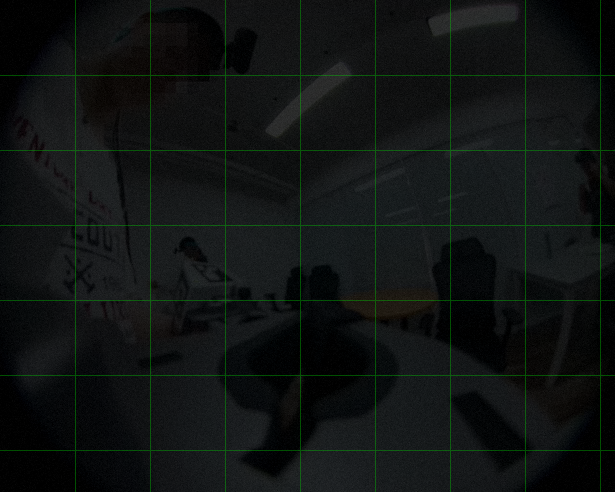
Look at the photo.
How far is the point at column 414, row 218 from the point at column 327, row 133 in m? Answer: 1.96
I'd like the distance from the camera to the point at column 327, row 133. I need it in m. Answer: 2.11
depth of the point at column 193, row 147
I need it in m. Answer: 1.64
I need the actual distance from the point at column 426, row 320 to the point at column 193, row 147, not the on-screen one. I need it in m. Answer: 3.31
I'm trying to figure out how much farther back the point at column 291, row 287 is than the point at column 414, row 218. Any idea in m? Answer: 0.97
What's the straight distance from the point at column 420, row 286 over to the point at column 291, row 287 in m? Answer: 1.81
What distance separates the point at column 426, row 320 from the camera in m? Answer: 0.66
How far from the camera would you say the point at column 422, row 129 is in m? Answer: 1.21
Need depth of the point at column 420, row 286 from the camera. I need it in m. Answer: 1.26
